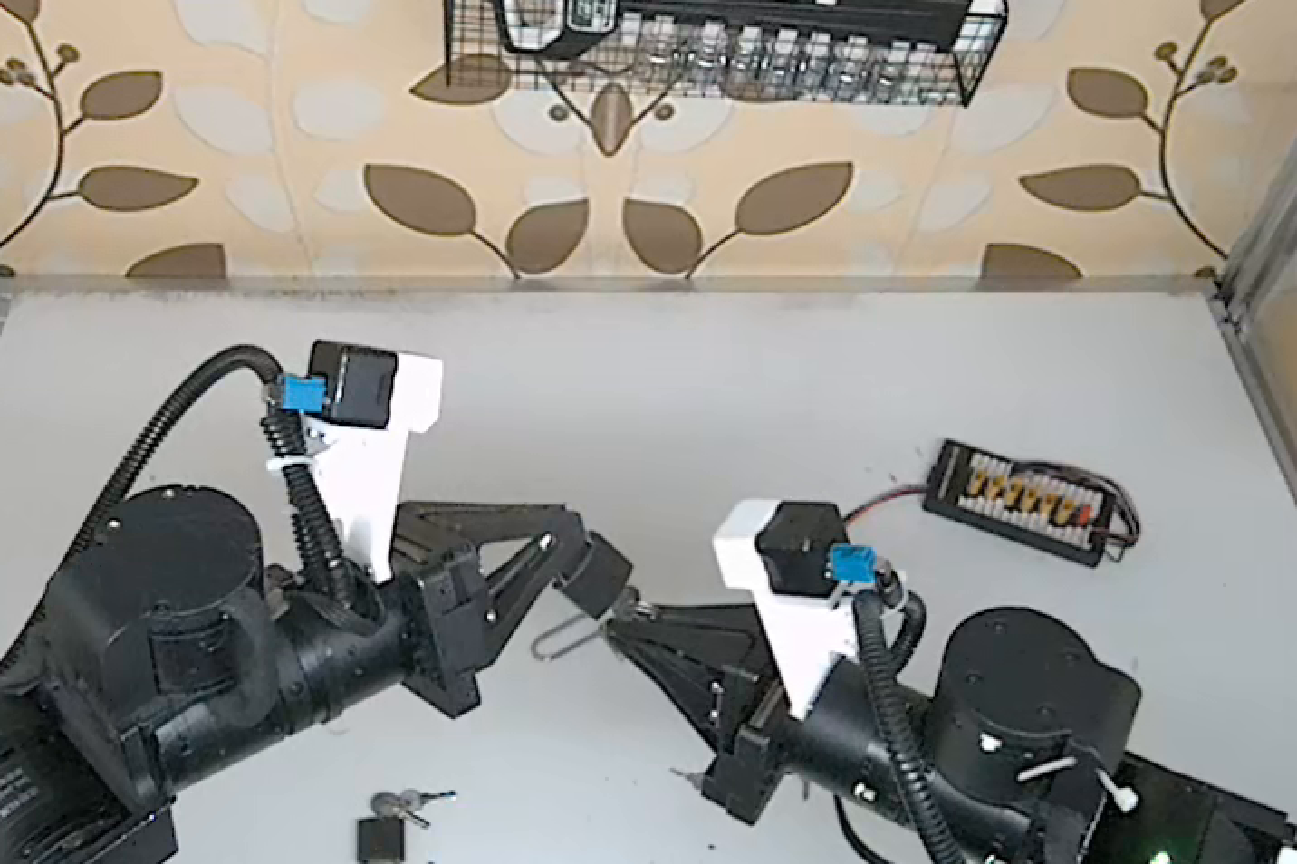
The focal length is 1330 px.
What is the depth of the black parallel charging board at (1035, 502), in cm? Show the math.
True size ~ 16.8 cm
Endpoints: (930, 468), (1140, 537)
Apparent size = sqrt((1140 - 930)**2 + (537 - 468)**2) = 221 px
Distance from the camera = focal length * true size / apparent size = 1330 * 16.8 / 221 = 101.1 cm
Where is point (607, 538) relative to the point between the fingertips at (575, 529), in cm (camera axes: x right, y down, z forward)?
1.5, 0.5, 1.0
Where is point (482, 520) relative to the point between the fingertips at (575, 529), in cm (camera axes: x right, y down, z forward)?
-4.0, -0.7, -3.5
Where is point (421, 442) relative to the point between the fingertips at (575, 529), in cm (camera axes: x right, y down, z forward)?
-6.4, -4.0, -6.2
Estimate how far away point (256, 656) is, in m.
0.472
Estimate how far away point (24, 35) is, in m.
1.072
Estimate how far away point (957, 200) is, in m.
1.197
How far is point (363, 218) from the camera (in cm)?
121.3
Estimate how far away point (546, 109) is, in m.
1.126
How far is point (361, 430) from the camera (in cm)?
51.3
